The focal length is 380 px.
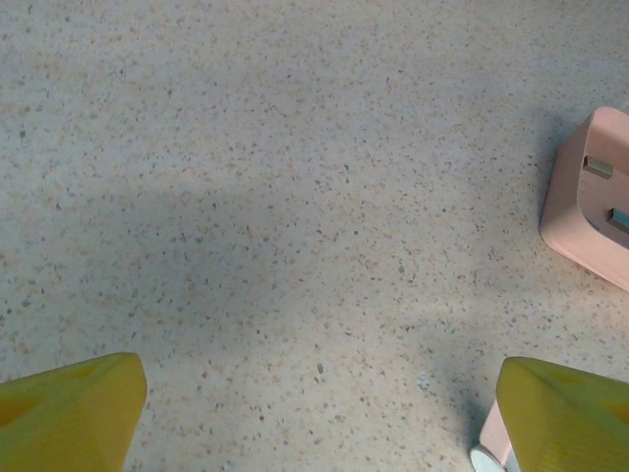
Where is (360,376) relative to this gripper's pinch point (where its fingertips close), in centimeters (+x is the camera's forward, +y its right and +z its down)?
(13.0, 2.5, 4.8)

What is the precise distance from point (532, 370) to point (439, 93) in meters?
0.303

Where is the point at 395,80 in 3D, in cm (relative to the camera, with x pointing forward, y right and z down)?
(32.9, 7.0, -13.4)

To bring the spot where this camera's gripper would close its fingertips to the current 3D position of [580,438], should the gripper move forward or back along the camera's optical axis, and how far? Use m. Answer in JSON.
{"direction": "back", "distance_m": 0.028}

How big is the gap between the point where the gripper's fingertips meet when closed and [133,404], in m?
0.044

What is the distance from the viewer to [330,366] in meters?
0.222

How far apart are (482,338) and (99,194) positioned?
0.259m

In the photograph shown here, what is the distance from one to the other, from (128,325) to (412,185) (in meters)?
0.211

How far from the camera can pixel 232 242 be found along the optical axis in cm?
23.9

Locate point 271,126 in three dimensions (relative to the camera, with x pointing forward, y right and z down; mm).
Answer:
(281, -31, -80)

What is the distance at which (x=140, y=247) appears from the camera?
0.226m

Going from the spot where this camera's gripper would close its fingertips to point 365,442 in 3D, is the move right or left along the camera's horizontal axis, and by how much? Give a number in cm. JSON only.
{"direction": "right", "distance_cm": 2.7}

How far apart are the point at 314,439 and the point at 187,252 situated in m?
0.128

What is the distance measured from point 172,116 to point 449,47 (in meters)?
0.266

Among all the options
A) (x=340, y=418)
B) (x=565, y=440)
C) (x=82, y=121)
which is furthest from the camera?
(x=82, y=121)

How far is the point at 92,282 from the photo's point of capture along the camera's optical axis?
0.697 feet

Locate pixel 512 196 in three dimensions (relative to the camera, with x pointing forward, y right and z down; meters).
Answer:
(0.304, 0.159, -0.031)

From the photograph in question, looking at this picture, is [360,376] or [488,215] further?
[488,215]

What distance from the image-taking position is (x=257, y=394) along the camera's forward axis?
20.8cm

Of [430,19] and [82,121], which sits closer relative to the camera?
[82,121]

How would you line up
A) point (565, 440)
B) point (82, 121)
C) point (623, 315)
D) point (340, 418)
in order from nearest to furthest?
1. point (565, 440)
2. point (340, 418)
3. point (82, 121)
4. point (623, 315)

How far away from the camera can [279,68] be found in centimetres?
30.6

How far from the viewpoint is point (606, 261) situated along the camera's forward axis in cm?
26.8

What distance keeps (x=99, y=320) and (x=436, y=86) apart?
31.6cm

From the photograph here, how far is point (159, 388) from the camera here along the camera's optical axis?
0.199 metres

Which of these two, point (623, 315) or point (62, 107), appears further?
point (623, 315)

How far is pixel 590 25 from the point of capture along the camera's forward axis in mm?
436
